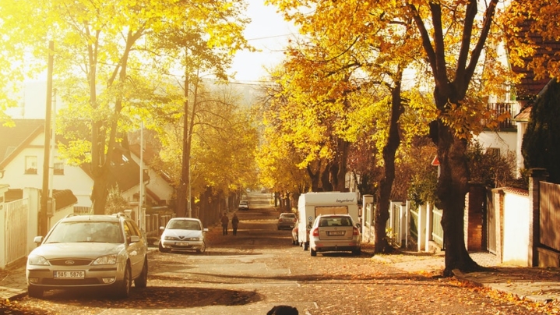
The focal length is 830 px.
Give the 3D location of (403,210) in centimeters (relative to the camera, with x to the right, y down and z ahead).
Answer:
(583, 248, 3929)

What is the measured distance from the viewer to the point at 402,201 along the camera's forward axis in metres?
44.2

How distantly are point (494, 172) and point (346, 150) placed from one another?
13460mm

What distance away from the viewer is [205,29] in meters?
14.9

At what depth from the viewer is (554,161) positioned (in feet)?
86.1

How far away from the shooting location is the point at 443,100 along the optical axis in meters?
18.9

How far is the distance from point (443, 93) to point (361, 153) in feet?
106

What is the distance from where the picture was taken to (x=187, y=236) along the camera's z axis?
118 ft

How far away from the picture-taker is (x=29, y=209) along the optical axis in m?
27.7

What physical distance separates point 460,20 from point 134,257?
9932 mm

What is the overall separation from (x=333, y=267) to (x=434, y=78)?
8990 mm

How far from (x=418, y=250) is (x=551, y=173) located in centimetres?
891

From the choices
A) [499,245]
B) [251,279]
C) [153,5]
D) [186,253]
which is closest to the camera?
[153,5]

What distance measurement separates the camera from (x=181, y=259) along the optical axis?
1246 inches

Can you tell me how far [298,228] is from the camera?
43.4 metres

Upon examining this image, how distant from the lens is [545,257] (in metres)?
20.8

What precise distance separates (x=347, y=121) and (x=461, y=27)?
10.6 m

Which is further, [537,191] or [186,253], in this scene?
[186,253]

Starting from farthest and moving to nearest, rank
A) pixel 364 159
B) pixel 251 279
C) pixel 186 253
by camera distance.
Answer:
pixel 364 159
pixel 186 253
pixel 251 279

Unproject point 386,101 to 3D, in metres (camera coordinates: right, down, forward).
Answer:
(3.76, -1.97, 29.29)

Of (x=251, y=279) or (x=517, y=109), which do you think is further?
(x=517, y=109)

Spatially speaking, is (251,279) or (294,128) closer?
(251,279)

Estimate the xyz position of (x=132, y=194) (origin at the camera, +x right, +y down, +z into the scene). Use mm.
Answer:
(-10894, 2716, 60500)
